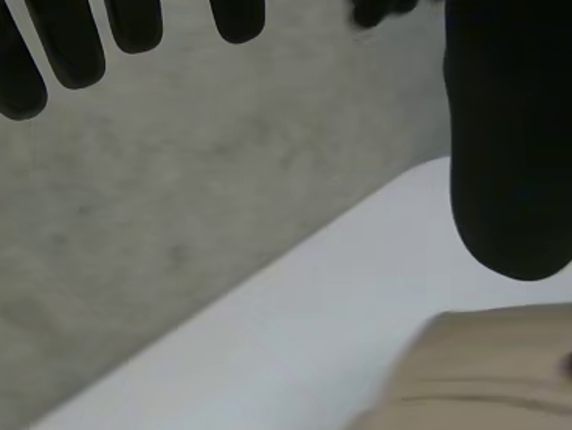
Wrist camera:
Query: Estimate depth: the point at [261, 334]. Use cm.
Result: 59.3 cm.
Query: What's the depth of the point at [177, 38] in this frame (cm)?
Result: 71.8 cm.
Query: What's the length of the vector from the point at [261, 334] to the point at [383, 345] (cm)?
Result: 14.7 cm.
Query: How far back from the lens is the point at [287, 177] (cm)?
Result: 81.2 cm.
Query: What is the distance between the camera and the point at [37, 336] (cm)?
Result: 60.1 cm.
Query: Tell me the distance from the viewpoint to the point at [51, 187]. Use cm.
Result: 61.7 cm.
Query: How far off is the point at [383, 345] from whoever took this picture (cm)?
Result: 48.5 cm.
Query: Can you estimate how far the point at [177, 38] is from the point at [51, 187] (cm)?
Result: 23.9 cm.
